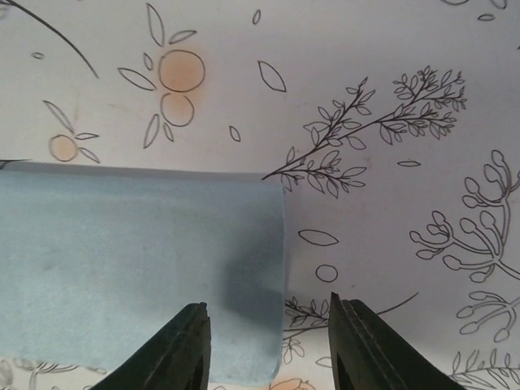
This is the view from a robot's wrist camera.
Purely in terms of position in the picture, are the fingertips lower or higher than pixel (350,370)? higher
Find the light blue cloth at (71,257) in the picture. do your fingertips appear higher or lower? lower
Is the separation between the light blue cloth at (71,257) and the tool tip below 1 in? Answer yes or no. no
